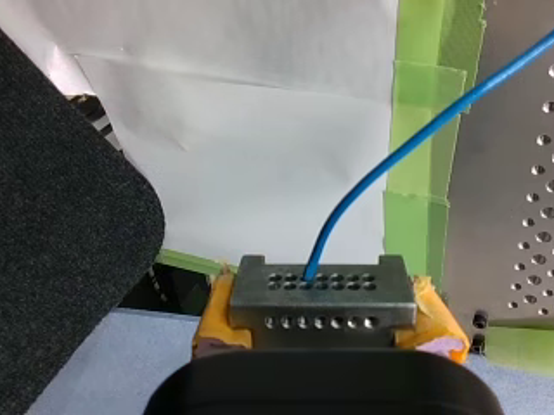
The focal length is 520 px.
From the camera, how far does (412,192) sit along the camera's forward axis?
337 millimetres

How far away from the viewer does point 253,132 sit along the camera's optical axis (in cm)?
37.2

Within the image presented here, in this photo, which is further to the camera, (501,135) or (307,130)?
(307,130)

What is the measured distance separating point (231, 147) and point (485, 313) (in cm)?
22.8

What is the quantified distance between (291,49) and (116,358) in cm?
36.3

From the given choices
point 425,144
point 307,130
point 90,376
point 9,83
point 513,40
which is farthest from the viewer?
point 90,376

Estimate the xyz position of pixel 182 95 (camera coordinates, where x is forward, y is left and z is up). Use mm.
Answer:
(391, 69, 82)

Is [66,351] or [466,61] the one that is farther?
[66,351]

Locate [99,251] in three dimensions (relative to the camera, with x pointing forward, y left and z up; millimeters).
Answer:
(466, 154, -39)

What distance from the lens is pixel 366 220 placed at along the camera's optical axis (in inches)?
14.65

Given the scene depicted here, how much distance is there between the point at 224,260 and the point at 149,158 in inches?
4.43

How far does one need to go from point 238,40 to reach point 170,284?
65.6 cm

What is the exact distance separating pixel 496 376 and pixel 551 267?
128 mm

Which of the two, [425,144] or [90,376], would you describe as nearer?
[425,144]

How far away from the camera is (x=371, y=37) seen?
0.28m

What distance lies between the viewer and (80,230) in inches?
18.04

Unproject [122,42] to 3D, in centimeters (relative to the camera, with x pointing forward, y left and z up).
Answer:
(39.4, 11.2, 12.0)

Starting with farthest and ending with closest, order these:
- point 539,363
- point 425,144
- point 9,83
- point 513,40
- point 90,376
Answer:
point 90,376 > point 9,83 > point 539,363 > point 425,144 > point 513,40

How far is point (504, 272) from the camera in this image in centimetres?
34.7

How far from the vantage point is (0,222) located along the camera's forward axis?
0.42m

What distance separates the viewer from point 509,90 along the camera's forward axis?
10.45 inches

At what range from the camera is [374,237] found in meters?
0.38

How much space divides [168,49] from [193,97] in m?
0.04
